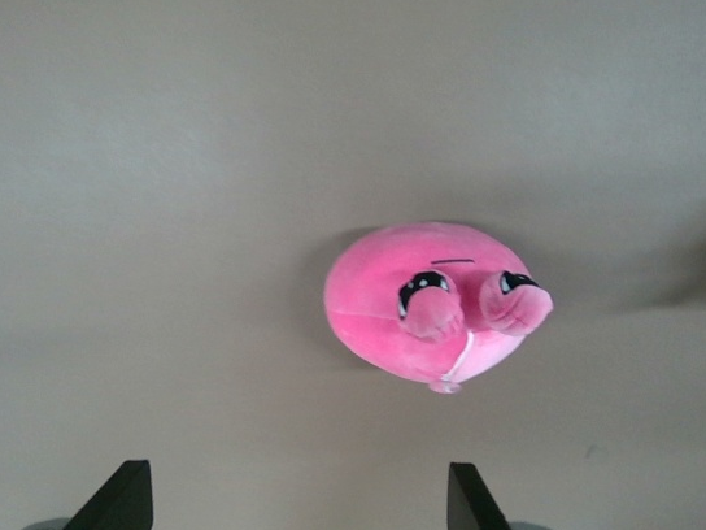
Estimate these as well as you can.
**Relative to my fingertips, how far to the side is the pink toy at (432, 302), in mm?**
Roughly 80 millimeters right.

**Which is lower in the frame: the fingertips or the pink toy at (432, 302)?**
The fingertips are lower in the frame.

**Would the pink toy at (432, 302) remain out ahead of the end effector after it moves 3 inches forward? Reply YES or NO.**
YES

